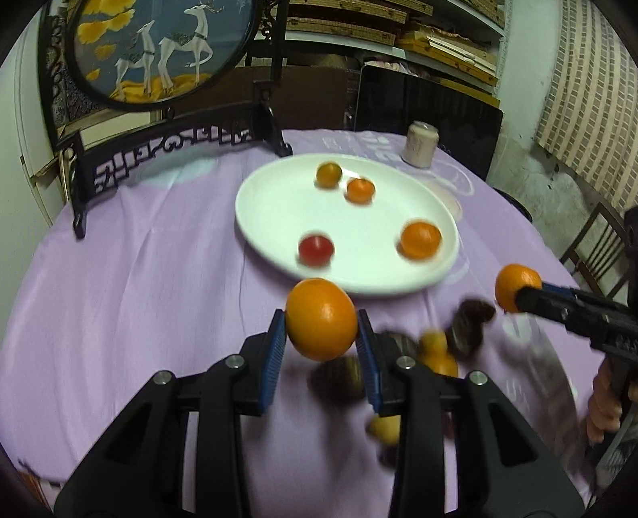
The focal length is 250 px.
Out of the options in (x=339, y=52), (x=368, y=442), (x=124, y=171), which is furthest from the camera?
(x=339, y=52)

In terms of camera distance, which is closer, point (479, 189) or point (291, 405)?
point (291, 405)

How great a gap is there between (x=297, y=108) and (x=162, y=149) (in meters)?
0.801

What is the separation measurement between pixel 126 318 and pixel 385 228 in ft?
0.961

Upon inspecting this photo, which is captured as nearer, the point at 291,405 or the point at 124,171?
the point at 291,405

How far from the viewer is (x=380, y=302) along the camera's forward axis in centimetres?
21.7

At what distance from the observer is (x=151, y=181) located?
1.079ft

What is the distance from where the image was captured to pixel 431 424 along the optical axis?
49 millimetres

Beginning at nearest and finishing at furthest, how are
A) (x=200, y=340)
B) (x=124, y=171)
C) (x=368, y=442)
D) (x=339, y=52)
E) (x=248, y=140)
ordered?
(x=368, y=442) → (x=200, y=340) → (x=124, y=171) → (x=248, y=140) → (x=339, y=52)

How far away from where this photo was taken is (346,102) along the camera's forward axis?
3.160ft

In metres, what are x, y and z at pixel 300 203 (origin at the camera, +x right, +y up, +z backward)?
(-0.023, 0.070, -0.304)

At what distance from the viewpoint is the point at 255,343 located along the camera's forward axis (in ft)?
0.301

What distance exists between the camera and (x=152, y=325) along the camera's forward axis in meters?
0.169

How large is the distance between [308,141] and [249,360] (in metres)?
0.490

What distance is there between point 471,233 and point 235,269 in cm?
31.7

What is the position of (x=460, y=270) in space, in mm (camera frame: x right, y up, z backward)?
(167, -15, -258)

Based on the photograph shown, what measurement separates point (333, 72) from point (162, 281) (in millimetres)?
1083

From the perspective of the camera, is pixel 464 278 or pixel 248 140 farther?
pixel 248 140

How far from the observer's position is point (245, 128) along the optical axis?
396mm

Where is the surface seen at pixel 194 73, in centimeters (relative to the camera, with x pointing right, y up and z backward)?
(-18.9, 27.9, -25.8)

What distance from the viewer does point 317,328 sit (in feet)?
0.327

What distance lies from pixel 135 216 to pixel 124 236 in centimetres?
3.7

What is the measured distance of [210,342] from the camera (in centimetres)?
17.0
